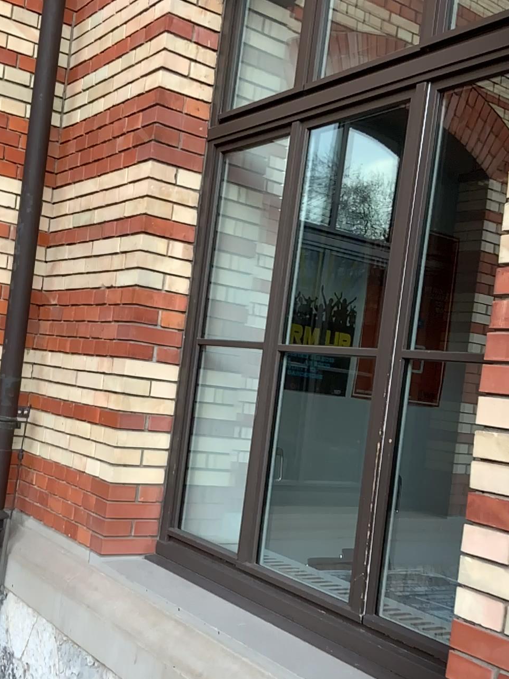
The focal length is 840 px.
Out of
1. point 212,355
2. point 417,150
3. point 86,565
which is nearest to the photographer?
point 417,150

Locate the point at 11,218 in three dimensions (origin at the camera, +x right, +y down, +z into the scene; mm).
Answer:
(-1128, -565, 3901)

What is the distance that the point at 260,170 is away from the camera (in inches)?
142

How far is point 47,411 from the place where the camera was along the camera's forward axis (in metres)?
3.69

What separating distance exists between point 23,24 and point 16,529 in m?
2.31

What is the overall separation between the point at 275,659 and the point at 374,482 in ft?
1.88

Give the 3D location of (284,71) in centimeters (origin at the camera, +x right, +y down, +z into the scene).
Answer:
(13, -115, 367)

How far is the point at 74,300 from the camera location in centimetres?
367

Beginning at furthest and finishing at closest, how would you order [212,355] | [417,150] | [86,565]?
[212,355] → [86,565] → [417,150]

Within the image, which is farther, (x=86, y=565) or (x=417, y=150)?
(x=86, y=565)

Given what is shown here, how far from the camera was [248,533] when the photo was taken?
290cm

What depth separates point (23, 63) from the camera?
12.8 feet

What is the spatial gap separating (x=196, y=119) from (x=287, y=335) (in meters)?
1.05

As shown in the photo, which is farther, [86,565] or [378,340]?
[86,565]

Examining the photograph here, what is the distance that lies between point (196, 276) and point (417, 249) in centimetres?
119

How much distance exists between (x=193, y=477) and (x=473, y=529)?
1.84 metres

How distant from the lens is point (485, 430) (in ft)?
5.97

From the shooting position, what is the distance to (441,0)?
250 centimetres

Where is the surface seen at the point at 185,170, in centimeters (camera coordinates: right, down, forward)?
(-27, -67, 335)

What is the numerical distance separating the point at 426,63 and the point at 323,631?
1684 mm

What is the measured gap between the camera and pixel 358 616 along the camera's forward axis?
243cm

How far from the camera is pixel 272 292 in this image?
116 inches
